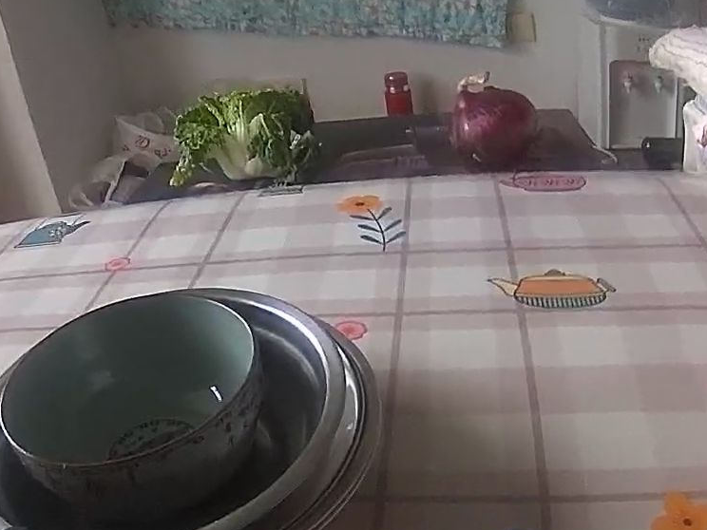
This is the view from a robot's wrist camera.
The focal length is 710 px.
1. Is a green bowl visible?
yes
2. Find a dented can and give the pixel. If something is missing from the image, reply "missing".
missing
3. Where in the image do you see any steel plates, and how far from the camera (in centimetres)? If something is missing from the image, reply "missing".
column 330, row 398, 28.2 cm
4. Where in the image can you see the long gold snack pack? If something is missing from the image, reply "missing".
missing
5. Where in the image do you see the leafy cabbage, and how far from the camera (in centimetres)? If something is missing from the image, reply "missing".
column 245, row 130, 74.4 cm
